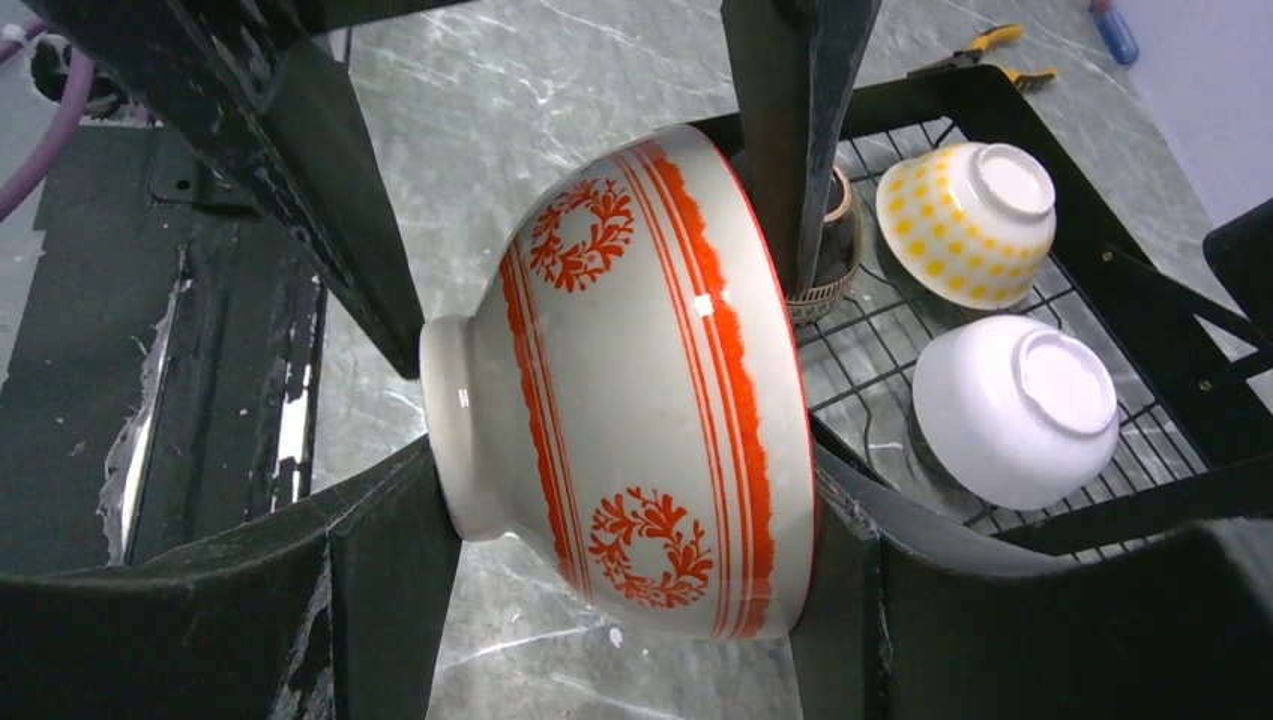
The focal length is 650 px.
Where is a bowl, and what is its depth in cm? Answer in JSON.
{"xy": [620, 443], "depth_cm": 10.1}
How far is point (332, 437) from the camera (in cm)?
30.4
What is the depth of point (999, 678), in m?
0.056
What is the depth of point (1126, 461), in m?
0.414
